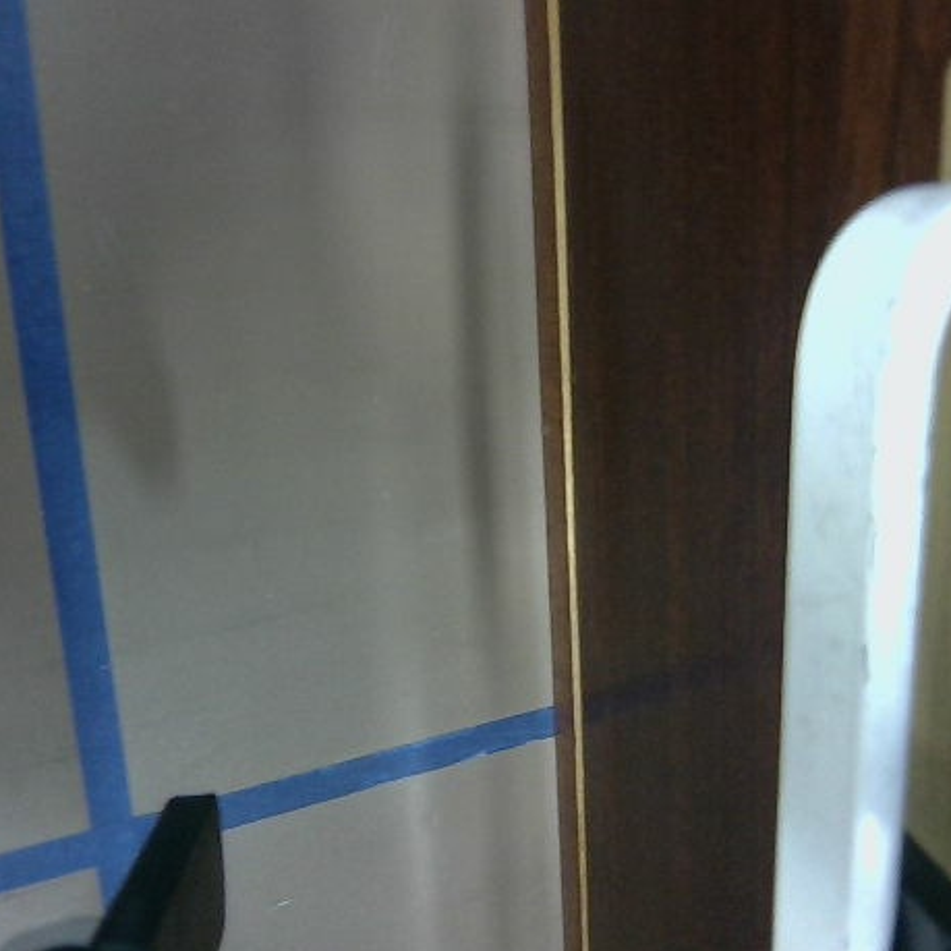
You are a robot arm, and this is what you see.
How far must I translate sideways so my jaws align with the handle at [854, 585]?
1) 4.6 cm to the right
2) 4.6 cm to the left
1
